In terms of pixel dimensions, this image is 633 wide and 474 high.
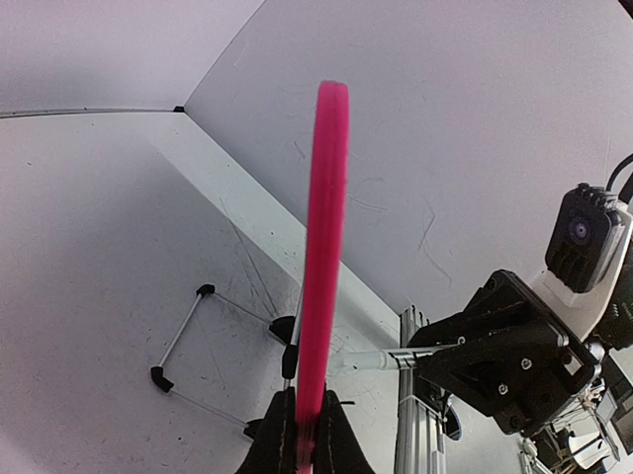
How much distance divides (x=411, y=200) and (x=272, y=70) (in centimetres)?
42.8

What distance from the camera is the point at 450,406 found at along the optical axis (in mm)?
569

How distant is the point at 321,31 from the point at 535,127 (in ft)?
1.670

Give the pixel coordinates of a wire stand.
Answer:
[180, 334]

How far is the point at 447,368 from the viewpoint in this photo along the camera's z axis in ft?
0.500

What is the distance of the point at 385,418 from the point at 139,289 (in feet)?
1.254

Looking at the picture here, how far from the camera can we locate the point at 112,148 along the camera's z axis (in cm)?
44.6

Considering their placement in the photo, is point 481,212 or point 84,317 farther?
point 481,212

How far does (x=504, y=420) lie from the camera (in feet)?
0.526

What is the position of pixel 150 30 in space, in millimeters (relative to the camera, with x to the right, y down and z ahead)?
(-282, -360, 485)

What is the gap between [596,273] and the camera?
0.135 m

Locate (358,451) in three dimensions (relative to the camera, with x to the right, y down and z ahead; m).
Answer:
(0.011, 0.048, 0.061)

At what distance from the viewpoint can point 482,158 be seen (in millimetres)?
631

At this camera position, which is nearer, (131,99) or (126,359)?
(126,359)

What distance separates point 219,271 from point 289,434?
380 millimetres

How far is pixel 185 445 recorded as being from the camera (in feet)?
0.754

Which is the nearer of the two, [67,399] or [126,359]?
[67,399]

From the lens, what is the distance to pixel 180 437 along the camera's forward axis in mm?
232
